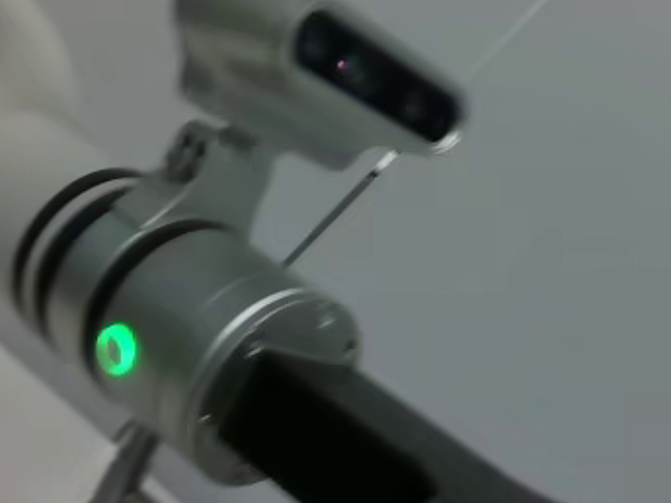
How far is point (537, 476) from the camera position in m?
0.718

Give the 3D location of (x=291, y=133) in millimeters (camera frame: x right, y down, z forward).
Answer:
(-14, -39, 391)

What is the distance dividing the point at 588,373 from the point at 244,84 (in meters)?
0.399

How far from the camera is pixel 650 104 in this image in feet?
2.220

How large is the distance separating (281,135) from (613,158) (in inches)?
13.51

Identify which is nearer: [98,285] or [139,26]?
[98,285]

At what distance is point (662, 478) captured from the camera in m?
0.708

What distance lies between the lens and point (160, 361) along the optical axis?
0.370 m

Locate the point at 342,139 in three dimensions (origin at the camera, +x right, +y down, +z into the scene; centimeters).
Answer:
(0.2, -3.7, 38.8)

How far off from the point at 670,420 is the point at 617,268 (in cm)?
9.9

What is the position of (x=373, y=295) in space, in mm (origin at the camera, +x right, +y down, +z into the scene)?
(23, 27, 716)

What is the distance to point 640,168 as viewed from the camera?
0.683 meters

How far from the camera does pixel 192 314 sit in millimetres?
369

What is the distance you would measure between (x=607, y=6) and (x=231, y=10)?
0.366 meters

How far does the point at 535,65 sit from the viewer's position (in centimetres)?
68.2

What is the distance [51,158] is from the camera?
0.408m

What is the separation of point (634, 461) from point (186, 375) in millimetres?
422

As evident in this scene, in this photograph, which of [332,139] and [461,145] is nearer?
[332,139]

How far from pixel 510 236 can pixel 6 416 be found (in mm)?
295

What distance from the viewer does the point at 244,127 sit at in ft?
1.287

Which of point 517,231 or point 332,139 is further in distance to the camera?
point 517,231
